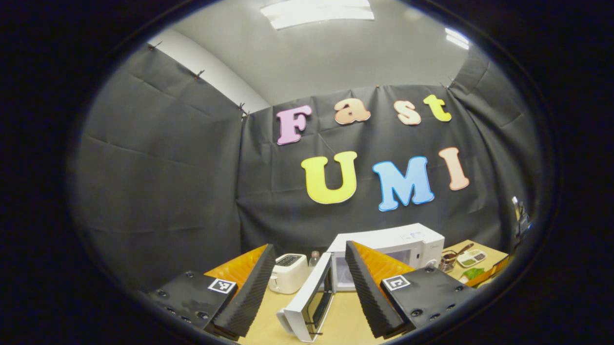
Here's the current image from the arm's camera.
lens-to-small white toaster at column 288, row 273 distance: 50 cm.
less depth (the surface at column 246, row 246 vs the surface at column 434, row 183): The surface at column 434, row 183.
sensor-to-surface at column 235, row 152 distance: 114 cm.
